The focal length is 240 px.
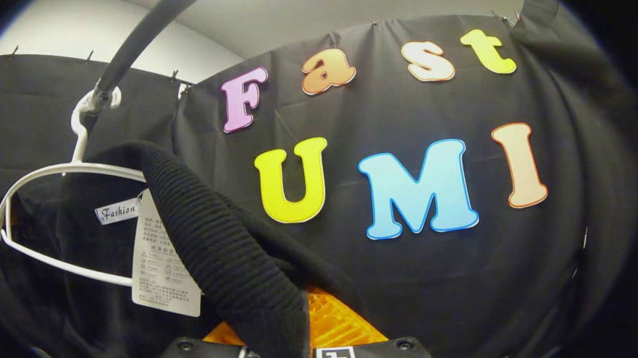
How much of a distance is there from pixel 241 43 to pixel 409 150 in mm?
2476

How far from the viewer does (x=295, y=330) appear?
0.066 m

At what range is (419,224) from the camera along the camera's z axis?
24.49 inches

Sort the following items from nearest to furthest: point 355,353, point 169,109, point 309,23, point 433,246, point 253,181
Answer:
point 355,353 → point 433,246 → point 253,181 → point 169,109 → point 309,23

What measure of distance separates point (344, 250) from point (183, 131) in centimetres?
101.3

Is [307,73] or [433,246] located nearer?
[433,246]

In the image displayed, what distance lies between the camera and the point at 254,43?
214.7 centimetres

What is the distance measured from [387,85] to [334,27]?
1.834 meters

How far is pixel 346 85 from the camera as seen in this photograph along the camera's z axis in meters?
0.796

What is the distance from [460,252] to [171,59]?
10.604ft

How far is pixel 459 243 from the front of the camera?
56.4 centimetres

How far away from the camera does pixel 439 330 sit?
51.9 cm

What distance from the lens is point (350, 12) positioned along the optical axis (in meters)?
1.661

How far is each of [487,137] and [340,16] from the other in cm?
205.0

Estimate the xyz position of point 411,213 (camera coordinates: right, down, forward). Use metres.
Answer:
(0.276, 0.114, 0.638)

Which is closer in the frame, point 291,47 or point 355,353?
point 355,353

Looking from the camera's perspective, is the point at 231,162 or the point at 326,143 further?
the point at 231,162

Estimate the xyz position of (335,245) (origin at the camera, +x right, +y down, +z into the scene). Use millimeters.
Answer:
(56, 241, 708)

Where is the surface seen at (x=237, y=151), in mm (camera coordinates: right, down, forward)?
(-345, -136, 935)

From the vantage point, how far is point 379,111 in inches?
28.83

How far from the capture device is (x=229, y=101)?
0.993m

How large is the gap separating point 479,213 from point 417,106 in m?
0.427

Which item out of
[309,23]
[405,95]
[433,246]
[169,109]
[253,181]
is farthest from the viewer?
[309,23]
